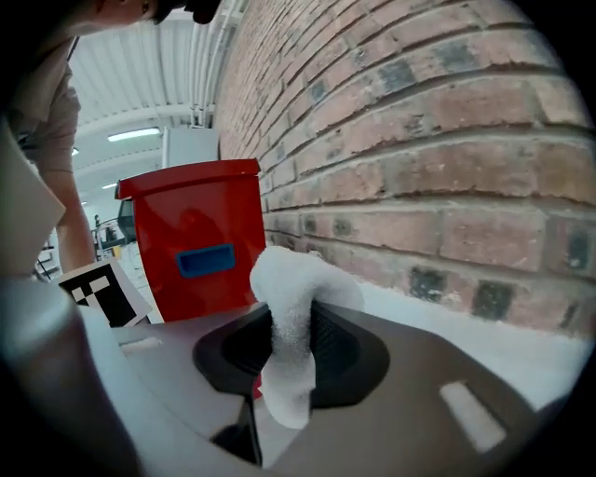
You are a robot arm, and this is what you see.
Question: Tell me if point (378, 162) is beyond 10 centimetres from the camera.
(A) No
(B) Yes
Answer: B

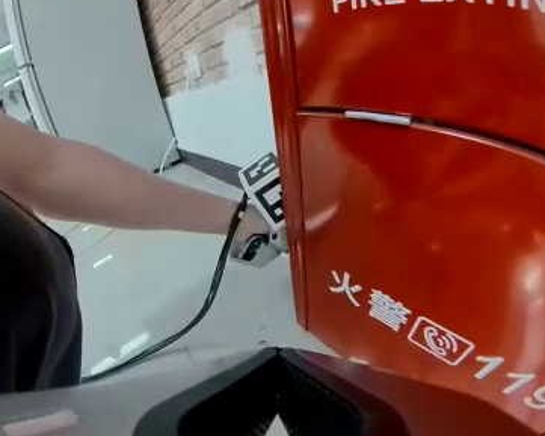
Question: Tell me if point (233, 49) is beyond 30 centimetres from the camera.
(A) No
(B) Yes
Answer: B

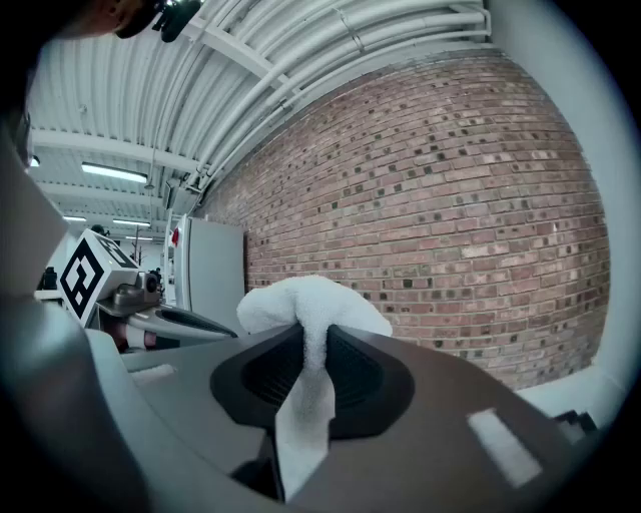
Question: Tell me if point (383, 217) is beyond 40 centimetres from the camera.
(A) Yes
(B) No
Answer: A

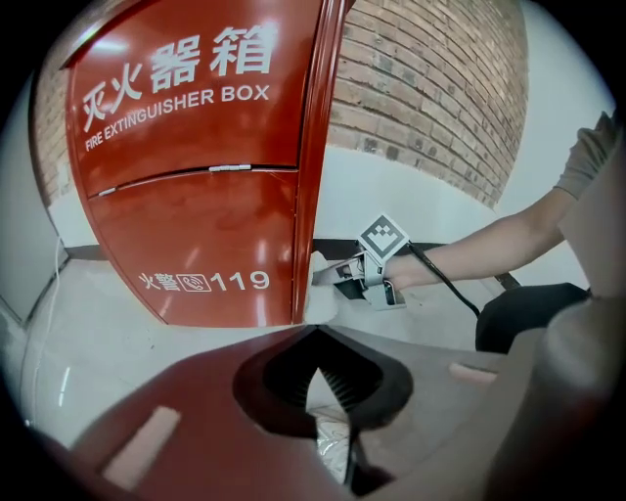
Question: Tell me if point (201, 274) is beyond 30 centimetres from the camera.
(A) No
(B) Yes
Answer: A

